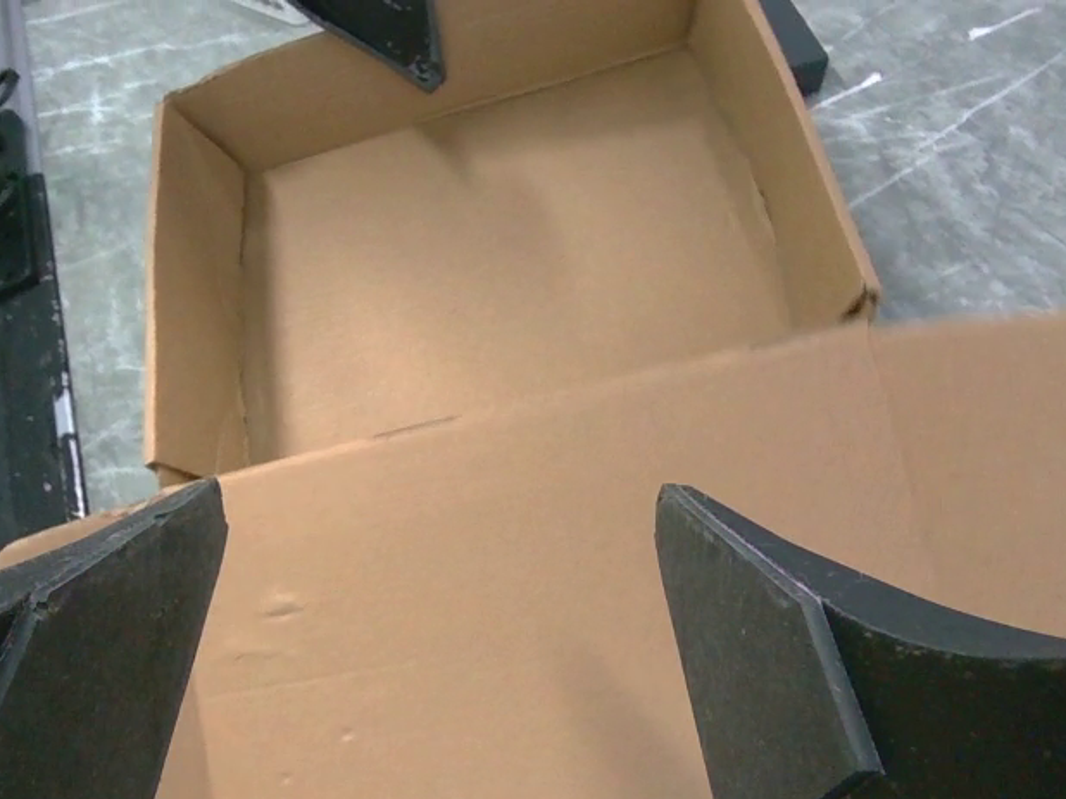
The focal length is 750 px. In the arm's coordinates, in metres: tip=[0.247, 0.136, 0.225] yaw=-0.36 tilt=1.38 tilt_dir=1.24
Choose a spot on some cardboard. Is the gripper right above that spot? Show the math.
Cardboard: at (559, 225)
Where the gripper would land: (504, 614)
Gap right in the image ≈ 0.024 m
Gap up in the image ≈ 0.209 m
Image right, in the arm's axes = (cos(yaw), sin(yaw)) = (cos(-0.36), sin(-0.36)) = (0.936, -0.352)
Image up, in the arm's axes = (-sin(yaw), cos(yaw)) = (0.352, 0.936)
Move = gap right · image right + gap up · image up = 0.024 · (0.936, -0.352) + 0.209 · (0.352, 0.936) = (0.096, 0.187) m
Goal = tip + move = (0.247, 0.136) + (0.096, 0.187) = (0.343, 0.323) m
Distance to move = √(0.096² + 0.187²) = 0.210 m
Lined up (within 0.02 m)? 0.210 ≥ 0.02, so no
